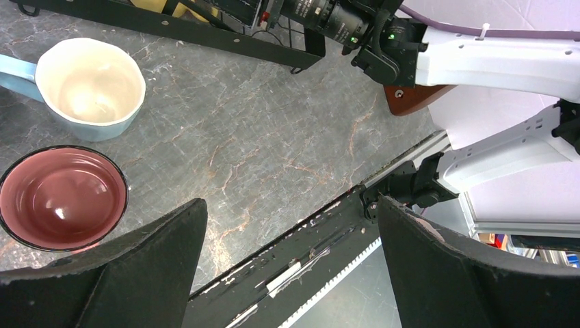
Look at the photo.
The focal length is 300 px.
To move the pink mug at pixel column 61, row 198 to the centre of the picture, should it be slid left or right? right
To measure how far the pink mug at pixel column 61, row 198 is from the gripper, holding the tape's zero end at the gripper, which way would the tape run as seen from the camera, right or left? left
